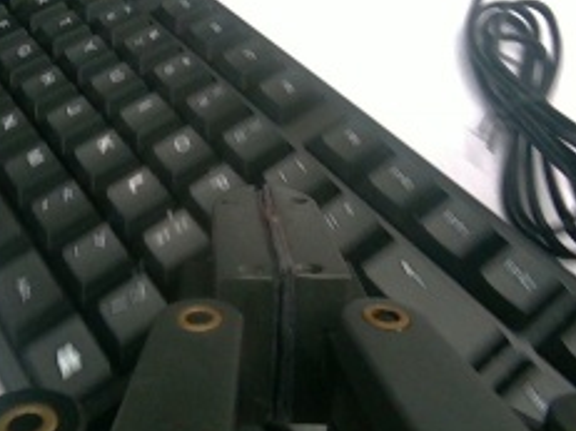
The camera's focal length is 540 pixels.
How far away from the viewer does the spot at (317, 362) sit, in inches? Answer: 3.2 in.
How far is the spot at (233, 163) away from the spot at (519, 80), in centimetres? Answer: 10.8 cm.
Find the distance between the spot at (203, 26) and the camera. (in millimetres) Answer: 188 mm.
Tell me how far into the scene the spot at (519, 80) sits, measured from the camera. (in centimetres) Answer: 19.9 cm.
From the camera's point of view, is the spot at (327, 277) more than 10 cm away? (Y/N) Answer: N.
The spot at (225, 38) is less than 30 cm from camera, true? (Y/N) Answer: Y.
